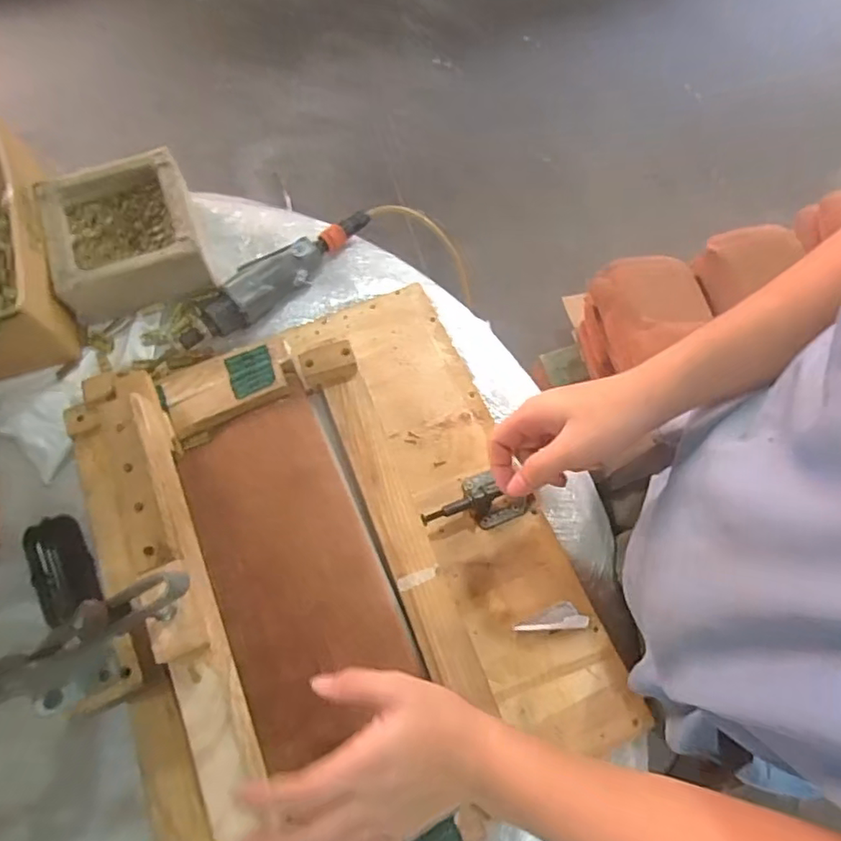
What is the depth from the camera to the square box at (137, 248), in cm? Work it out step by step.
Edges: (48, 262), (198, 218)
Actual size across the line of sight ≈ 19.2 cm
Apparent size = √((198 − 48)² + (262 − 218)²) = 156 px
Focal length ≈ 570 px
Depth = focal length × actual size / apparent size = 570 × 19.2 / 156 = 70.2 cm
